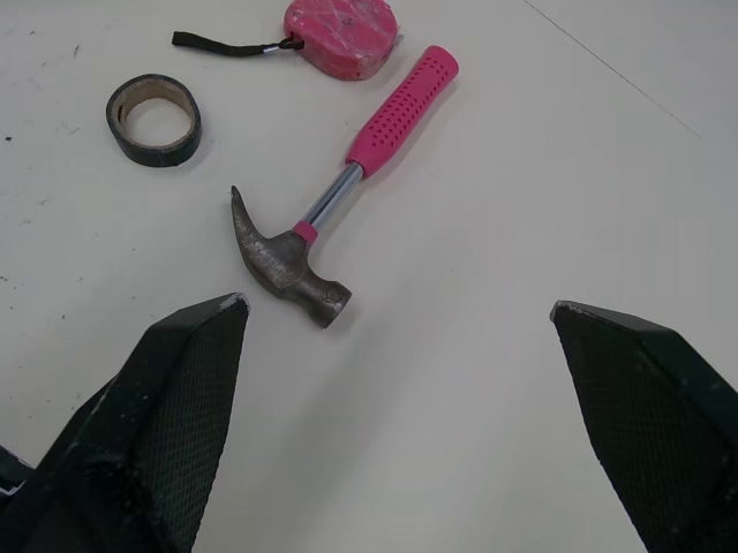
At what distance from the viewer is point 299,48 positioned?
245mm

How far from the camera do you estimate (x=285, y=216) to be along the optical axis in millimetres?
217

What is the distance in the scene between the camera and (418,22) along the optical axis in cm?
28.1

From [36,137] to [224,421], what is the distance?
0.612 feet

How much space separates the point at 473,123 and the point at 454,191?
1.97 inches

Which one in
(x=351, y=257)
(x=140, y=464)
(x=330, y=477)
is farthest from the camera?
(x=351, y=257)

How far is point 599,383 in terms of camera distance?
0.278ft

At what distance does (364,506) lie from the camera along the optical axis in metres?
0.19

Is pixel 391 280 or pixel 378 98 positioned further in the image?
pixel 378 98

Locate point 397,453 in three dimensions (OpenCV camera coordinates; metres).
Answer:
(0.011, 0.077, 0.198)

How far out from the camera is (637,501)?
7.3 centimetres

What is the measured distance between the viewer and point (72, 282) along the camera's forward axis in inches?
7.25

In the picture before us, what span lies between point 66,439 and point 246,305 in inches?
1.89

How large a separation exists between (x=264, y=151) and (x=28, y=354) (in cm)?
13.3

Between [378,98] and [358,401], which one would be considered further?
[378,98]

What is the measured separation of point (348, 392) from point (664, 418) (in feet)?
0.48

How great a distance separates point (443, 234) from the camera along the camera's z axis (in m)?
0.24

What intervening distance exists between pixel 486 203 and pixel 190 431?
0.21 m

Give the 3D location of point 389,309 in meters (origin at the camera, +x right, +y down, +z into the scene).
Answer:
(0.008, 0.015, 0.218)

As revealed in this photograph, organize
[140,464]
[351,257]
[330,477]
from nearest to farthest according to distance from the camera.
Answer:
[140,464] < [330,477] < [351,257]

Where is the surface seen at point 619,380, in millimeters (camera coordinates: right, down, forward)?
(43, 18, 77)

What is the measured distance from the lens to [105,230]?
194 millimetres

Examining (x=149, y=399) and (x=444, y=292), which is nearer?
(x=149, y=399)
